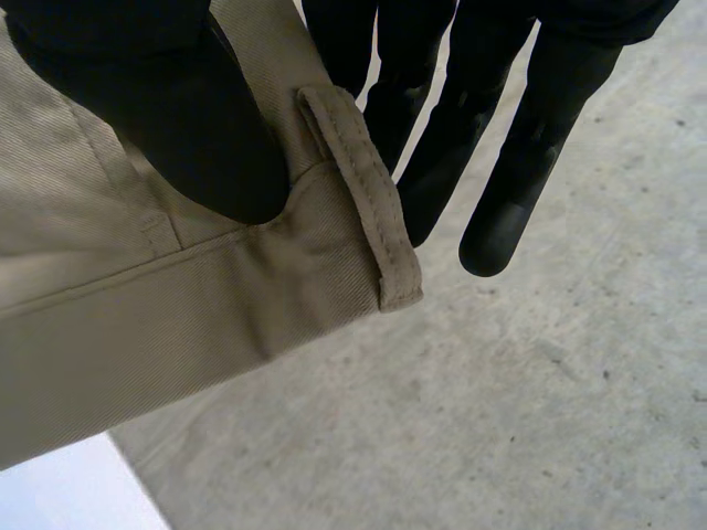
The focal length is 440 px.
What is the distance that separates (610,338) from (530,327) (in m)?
0.095

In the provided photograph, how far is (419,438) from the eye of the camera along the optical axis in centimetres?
58.6

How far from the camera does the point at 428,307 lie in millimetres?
613

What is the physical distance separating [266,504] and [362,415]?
0.188m

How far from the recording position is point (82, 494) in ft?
1.840

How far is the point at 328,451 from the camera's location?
614 mm

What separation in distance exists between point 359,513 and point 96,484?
36.1 cm

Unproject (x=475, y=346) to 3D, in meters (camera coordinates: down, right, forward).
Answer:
(0.115, 0.170, 0.589)

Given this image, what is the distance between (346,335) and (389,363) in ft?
0.245

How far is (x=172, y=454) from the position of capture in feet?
2.161

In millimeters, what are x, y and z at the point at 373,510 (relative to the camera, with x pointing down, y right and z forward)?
(338, 33, 585)

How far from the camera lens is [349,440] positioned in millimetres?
610

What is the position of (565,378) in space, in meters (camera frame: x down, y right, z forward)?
(0.149, 0.275, 0.553)

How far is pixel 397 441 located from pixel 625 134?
0.518 m

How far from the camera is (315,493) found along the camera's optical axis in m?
0.606

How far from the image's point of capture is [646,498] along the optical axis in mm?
508

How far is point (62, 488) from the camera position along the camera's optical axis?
21.39 inches

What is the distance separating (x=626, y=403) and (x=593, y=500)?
124 millimetres
